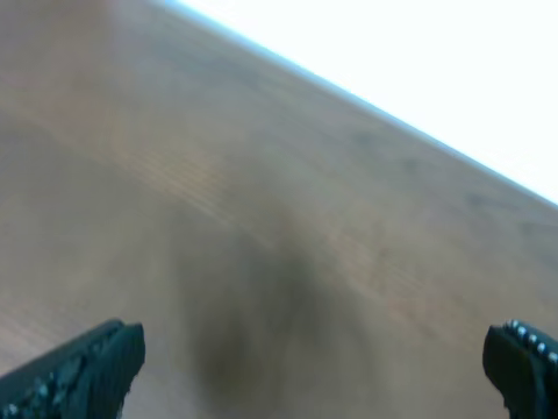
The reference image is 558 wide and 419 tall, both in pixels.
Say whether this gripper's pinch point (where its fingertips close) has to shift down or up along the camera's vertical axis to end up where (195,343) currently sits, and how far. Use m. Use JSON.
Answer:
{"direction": "down", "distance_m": 0.081}

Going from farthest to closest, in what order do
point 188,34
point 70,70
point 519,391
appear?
point 188,34 → point 70,70 → point 519,391

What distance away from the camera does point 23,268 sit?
33.5cm

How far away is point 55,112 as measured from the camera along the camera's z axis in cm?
43.0

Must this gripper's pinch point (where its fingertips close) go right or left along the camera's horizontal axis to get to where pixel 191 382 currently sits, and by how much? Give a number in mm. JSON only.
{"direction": "left", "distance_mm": 79}

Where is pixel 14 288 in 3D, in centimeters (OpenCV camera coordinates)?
(-21.3, 6.4, 32.6)

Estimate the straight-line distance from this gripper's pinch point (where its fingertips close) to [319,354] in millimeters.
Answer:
275

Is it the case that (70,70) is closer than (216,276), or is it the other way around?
(216,276)

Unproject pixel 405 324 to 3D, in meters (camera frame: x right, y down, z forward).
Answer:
(0.133, 0.120, 0.385)

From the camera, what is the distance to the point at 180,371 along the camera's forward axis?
31.7 cm

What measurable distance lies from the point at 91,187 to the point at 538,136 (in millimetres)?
614

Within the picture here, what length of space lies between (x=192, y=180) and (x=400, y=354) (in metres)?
0.282

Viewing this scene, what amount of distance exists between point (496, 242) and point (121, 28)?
22.89 inches

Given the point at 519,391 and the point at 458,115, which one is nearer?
the point at 519,391

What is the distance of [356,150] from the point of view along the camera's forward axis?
510mm

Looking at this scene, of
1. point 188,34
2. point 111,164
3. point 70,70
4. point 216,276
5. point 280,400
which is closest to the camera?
point 280,400

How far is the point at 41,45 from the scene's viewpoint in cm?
47.8

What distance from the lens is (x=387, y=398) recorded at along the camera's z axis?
0.340 metres

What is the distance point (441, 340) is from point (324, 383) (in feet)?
0.459

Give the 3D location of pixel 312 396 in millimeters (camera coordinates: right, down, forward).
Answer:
(30, 163, 327)

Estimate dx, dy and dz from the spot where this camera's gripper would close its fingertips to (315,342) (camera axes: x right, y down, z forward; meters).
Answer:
(0.027, 0.092, 0.259)

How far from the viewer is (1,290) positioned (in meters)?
0.322

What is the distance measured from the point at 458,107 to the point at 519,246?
234mm

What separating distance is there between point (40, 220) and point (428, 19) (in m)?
0.528

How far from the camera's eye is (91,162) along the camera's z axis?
0.405 m

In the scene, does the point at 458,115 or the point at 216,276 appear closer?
the point at 216,276

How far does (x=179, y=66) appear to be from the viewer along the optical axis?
51.5cm
